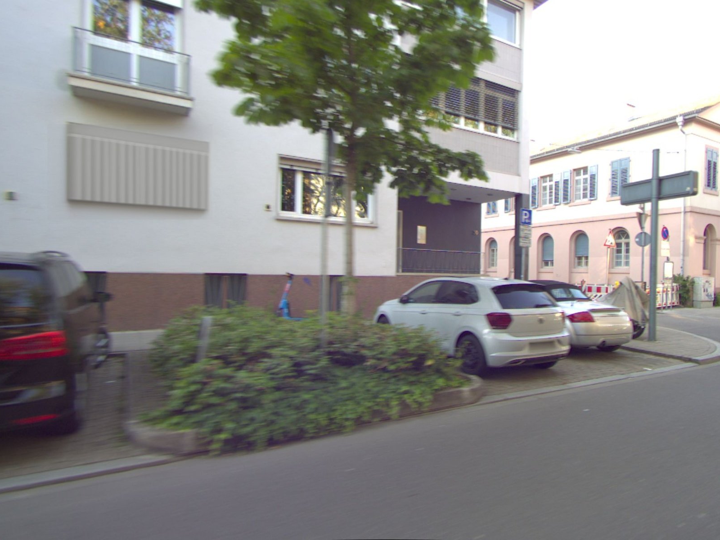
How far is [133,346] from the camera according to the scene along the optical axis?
762 centimetres

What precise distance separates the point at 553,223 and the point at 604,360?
21337 mm

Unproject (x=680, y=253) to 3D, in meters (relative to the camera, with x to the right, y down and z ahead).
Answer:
(15.45, -0.80, 20.32)

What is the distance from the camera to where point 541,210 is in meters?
27.8

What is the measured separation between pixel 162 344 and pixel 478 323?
14.4 feet

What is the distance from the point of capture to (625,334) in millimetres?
7972

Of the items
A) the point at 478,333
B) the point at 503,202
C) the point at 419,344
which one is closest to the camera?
the point at 419,344

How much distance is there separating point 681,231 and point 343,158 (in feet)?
69.5

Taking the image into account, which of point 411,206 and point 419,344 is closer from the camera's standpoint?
point 419,344

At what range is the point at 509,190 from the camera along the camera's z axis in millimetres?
15076

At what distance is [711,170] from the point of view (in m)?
21.3

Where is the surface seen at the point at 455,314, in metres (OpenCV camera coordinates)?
(1.47, 0.65, 6.70)

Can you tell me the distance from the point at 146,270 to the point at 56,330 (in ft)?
20.4

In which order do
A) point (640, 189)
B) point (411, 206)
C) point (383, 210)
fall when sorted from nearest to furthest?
point (640, 189), point (383, 210), point (411, 206)

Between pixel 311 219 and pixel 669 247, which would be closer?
pixel 311 219

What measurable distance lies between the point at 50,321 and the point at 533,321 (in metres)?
5.59

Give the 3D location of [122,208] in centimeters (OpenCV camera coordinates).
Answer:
(-490, -123, 956)

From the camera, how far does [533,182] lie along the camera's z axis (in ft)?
92.9

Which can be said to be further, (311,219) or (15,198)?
(311,219)

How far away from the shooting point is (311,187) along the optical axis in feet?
54.6

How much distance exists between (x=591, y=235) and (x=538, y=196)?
4.78 meters

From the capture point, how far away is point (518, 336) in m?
6.06

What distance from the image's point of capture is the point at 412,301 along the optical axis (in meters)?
7.84
